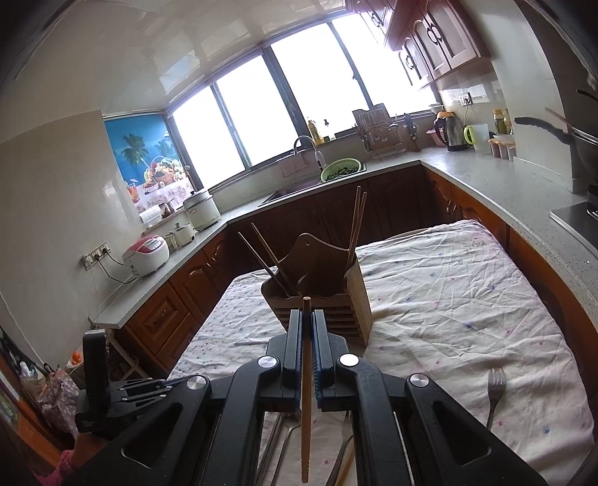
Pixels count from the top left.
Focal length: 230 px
Input: Checking: how far is the spot at [246, 288] from my camera right now?
Output: 68.9 centimetres
Input: Which of the two, the spot at [333, 360] or the spot at [443, 123], is further from the camera?
Output: The spot at [443, 123]
Input: How far off is the spot at [205, 314] from whoever took this picture?
Output: 131.1 centimetres
Input: What's the length of the vector from the spot at [389, 435] to the spot at [443, 123]?
Output: 158.4 centimetres
Input: How long would a straight line from the spot at [287, 128] to the spot at [246, 288] be?
Output: 181.5 centimetres
Input: From where this photo was taken, how far away is the spot at [299, 221]?
Output: 155.3 centimetres
Input: If I'm looking through this camera, how far away is the spot at [287, 128]?
Output: 193.8 centimetres
Input: how far away is the spot at [389, 435] from the camera in this shot
Output: 4.1 centimetres
